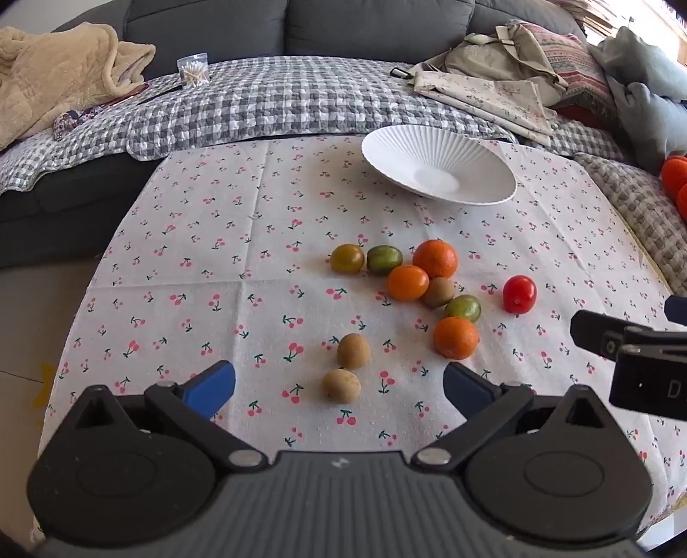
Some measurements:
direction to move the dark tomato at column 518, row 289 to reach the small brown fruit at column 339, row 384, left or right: left
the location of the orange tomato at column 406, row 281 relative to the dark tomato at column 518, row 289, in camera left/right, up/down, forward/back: 4.3 inches left, 0.3 inches up and 0.3 inches forward
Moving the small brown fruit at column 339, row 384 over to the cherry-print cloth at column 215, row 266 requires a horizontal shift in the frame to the left.
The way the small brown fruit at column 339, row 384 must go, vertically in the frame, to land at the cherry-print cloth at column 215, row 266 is up.
